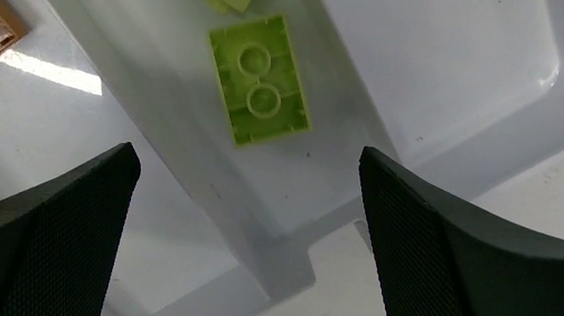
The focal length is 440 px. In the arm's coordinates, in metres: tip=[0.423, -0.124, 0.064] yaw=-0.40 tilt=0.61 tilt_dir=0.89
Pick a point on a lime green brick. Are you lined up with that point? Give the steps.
Lime green brick: pixel (259, 78)
Going straight down, the gripper lands at: (236, 125)
Offset right in the picture ≈ 0.009 m
Offset up in the picture ≈ 0.020 m
Picture right, in the arm's axes = (cos(yaw), sin(yaw)) = (cos(-0.40), sin(-0.40)) = (0.921, -0.389)
Picture up, in the arm's axes = (-sin(yaw), cos(yaw)) = (0.389, 0.921)
Move = offset right × picture right + offset up × picture up = 0.009 × (0.921, -0.389) + 0.020 × (0.389, 0.921) = (0.016, 0.015) m
New position = tip + move = (0.423, -0.124) + (0.016, 0.015) = (0.439, -0.109) m
Length of the move = √(0.016² + 0.015²) = 0.022 m
Lined up (within 0.02 m)? 0.022 ≥ 0.02, so no
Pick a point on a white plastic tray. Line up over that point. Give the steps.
White plastic tray: pixel (482, 86)
Going straight down, the gripper lands at: (236, 125)
Offset right in the picture ≈ 0.125 m
Offset up in the picture ≈ 0.006 m
Picture right, in the arm's axes = (cos(yaw), sin(yaw)) = (cos(-0.40), sin(-0.40)) = (0.921, -0.389)
Picture up, in the arm's axes = (-sin(yaw), cos(yaw)) = (0.389, 0.921)
Move = offset right × picture right + offset up × picture up = 0.125 × (0.921, -0.389) + 0.006 × (0.389, 0.921) = (0.117, -0.043) m
New position = tip + move = (0.423, -0.124) + (0.117, -0.043) = (0.540, -0.167) m
Length of the move = √(0.117² + (-0.043)²) = 0.125 m
Lined up to begin with (within 0.02 m)? 0.125 ≥ 0.02, so no
